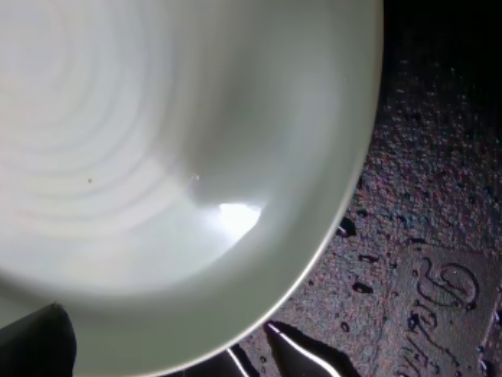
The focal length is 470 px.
gripper to the plate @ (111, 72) move?? left right up down fwd back
Measure in centimetres.
The fingertips need to go 4.8cm left, 4.6cm up and 4.8cm forward.
